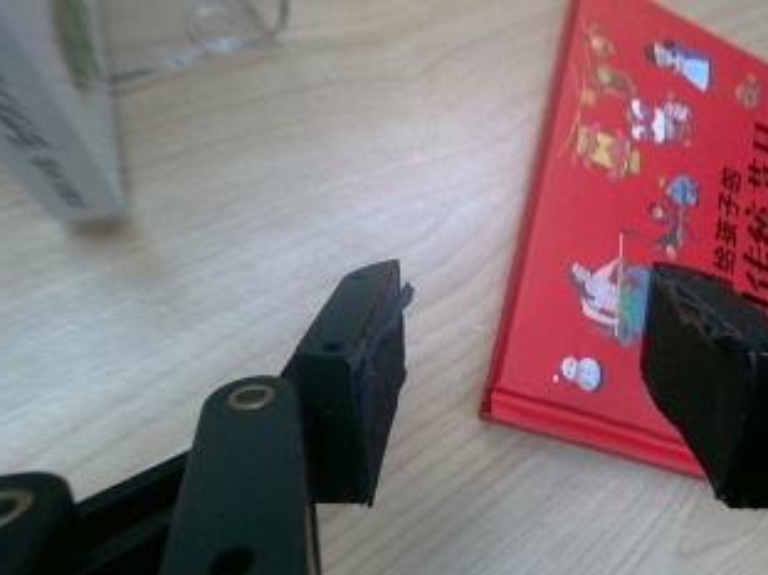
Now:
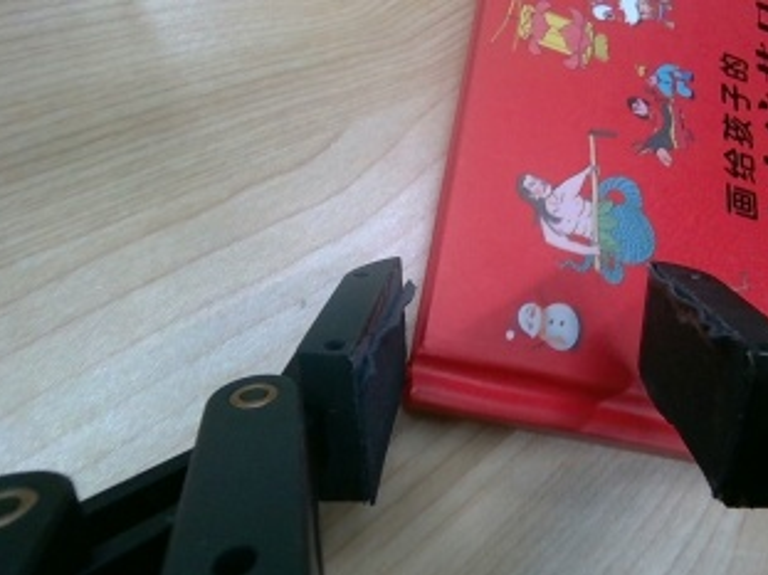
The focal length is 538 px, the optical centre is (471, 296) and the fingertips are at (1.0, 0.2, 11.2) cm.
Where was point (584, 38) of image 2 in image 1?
[623, 154]
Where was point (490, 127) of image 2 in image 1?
[552, 225]
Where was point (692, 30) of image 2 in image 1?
[703, 148]
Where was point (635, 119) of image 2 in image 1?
[654, 221]
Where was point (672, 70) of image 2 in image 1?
[685, 181]
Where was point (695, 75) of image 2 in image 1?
[701, 185]
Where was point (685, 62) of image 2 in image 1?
[694, 175]
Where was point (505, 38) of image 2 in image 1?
[567, 154]
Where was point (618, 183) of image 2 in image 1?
[636, 271]
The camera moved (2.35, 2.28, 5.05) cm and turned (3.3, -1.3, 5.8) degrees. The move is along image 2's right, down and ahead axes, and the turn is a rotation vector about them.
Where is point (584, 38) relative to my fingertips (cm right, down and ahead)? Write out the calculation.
Match in image 1: (623, 154)
Lens distortion: small
Corrected for the turn = (623, 154) rotated by (-3.3, 1.3, -5.8) degrees = (620, 171)
Parallax in y = 171 − 38 = 133 px
Pixels from centre = 171 − 296 = -125 px
Depth = (focal length × move down − pixels from centre × move ahead) / parallax = (538 × 2.28 − (-125) × 5.05) / 133 = (1226.64 − (-631.25)) / 133 = 1857.89 / 133 = 14.0 cm
Right of the camera = (x − centre x) × depth / focal length = (584 − 471) × 14.0 / 538 = 2.9 cm
Down from the camera = (y − centre y) × depth / focal length = (38 − 296) × 14.0 / 538 = -6.7 cm
From the fingertips = (right, down, depth) − fingertips = (2.9, -6.7, 14.0) − (1.0, 0.2, 11.2) = (1.9, -6.9, 2.8) cm
Would the fingertips close on that exact spot? no
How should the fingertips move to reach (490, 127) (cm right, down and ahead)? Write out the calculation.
Match in image 1: (552, 225)
Lens distortion: small
Corrected for the turn = (552, 225) rotated by (-3.3, 1.3, -5.8) degrees = (558, 248)
Parallax in y = 248 − 127 = 121 px
Pixels from centre = 248 − 296 = -48 px
Depth = (focal length × move down − pixels from centre × move ahead) / parallax = (538 × 2.28 − (-48) × 5.05) / 121 = (1226.64 − (-242.4)) / 121 = 1469.04 / 121 = 12.1 cm
Right of the camera = (x − centre x) × depth / focal length = (490 − 471) × 12.1 / 538 = 0.4 cm
Down from the camera = (y − centre y) × depth / focal length = (127 − 296) × 12.1 / 538 = -3.8 cm
From the fingertips = (right, down, depth) − fingertips = (0.4, -3.8, 12.1) − (1.0, 0.2, 11.2) = (-0.6, -4.0, 0.9) cm
Would the fingertips close on that exact spot? no
